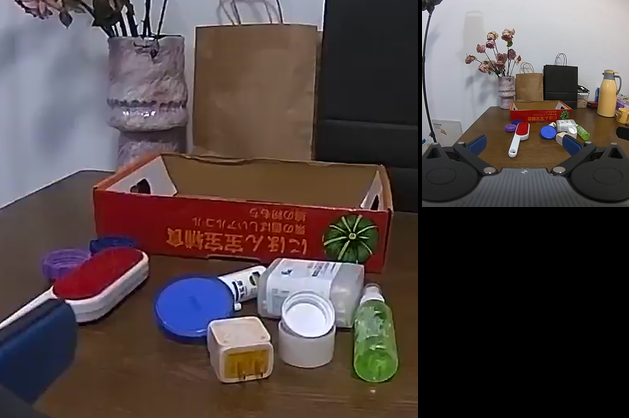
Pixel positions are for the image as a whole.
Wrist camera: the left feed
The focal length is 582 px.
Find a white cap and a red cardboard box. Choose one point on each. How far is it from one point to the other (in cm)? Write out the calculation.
White cap: pixel (307, 332), depth ≈ 41.9 cm
Red cardboard box: pixel (243, 233), depth ≈ 61.2 cm
Offset across the image ≈ 7.6 cm
Depth offset = 61.2 − 41.9 = 19.3 cm
Distance = √(offset across the image² + depth offset²) = √(7.6² + 19.3²) = 20.7 cm
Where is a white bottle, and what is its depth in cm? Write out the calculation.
Position in the image: (310, 281)
Edge pixels: (257, 284), (360, 296)
Size in the image = √((360 − 257)² + (296 − 284)²) = 104 px
Physical size ≈ 8.8 cm
Distance = focal length × physical size / size in the image = 582 × 8.8 / 104 = 49.2 cm
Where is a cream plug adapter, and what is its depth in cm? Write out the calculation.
Position in the image: (239, 350)
Edge pixels: (209, 354), (272, 344)
Size in the image = √((272 − 209)² + (354 − 344)²) = 64 px
Physical size ≈ 4.6 cm
Distance = focal length × physical size / size in the image = 582 × 4.6 / 64 = 41.8 cm
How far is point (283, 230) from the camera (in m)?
0.604
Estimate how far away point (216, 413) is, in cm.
36.2
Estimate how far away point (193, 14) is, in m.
0.956
